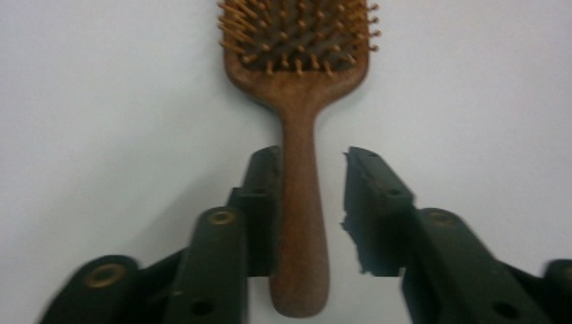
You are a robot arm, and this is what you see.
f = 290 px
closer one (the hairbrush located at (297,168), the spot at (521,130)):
The hairbrush located at (297,168)
